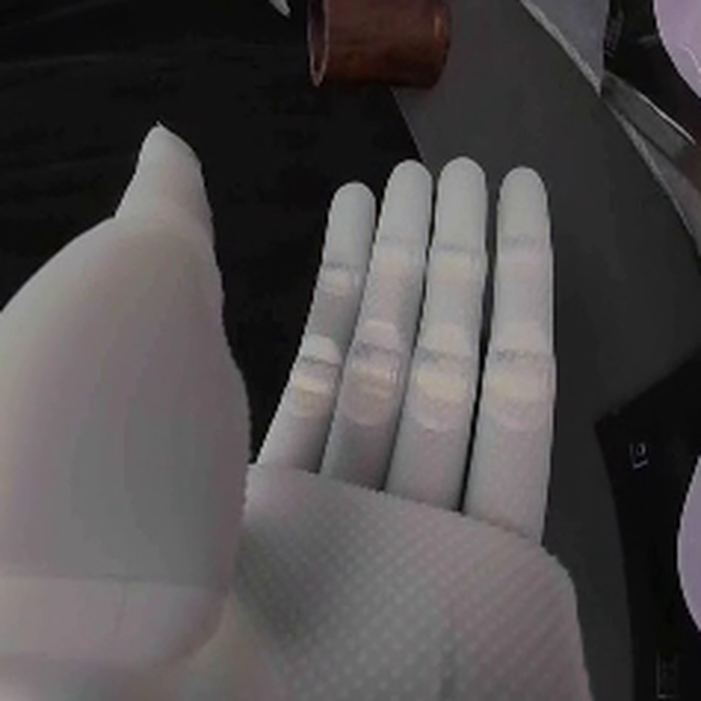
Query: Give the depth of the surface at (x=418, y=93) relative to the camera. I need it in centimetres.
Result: Approximately 38.2 cm.
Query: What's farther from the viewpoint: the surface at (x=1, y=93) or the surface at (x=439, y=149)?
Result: The surface at (x=1, y=93).
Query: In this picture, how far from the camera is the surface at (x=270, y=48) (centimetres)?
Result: Approximately 97.0 cm.
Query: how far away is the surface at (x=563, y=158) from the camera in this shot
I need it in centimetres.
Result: Approximately 21.5 cm.
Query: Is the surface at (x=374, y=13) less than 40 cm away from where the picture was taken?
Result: Yes.
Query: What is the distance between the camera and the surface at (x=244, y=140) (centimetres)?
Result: Approximately 82.5 cm.
